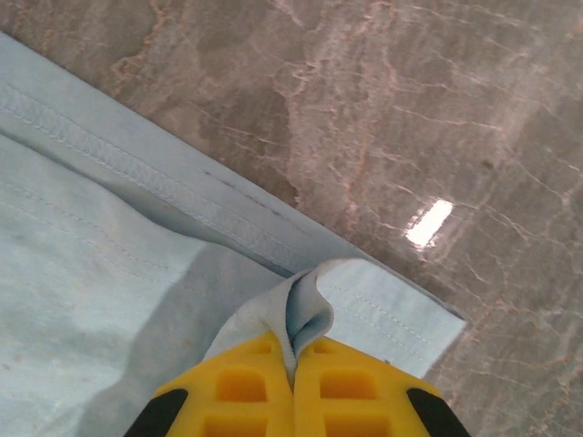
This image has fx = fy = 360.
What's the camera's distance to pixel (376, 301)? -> 13.4 cm
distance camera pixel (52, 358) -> 12.7 cm
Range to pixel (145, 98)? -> 11.1 cm
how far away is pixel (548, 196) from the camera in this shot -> 14.0 cm
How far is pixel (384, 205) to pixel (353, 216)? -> 1.2 cm
